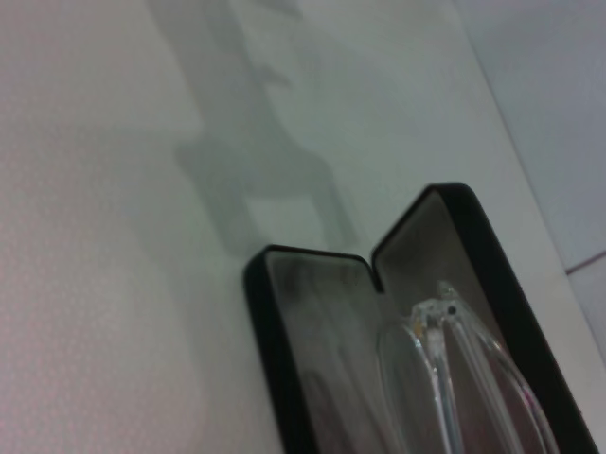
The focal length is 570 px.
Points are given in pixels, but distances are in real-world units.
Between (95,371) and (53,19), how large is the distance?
150 mm

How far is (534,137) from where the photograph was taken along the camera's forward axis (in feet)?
1.714

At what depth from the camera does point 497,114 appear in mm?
562

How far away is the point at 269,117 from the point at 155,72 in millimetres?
67

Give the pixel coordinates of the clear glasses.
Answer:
[454, 363]

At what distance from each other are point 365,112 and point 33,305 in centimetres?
26.7

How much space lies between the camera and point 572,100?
50.3 centimetres

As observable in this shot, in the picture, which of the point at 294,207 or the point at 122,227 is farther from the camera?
the point at 294,207

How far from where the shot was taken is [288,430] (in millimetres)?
213

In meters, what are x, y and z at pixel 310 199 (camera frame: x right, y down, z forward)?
(0.000, -0.015, 0.298)

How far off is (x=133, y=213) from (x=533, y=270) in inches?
12.72

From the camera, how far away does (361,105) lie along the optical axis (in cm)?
39.1

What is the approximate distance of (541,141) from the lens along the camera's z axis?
1.694 ft

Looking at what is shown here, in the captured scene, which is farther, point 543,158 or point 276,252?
point 543,158

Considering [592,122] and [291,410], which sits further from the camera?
[592,122]

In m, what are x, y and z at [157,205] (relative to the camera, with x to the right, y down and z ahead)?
(-0.060, -0.009, 0.226)

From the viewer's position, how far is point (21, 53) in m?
0.220

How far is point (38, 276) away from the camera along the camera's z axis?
181 mm
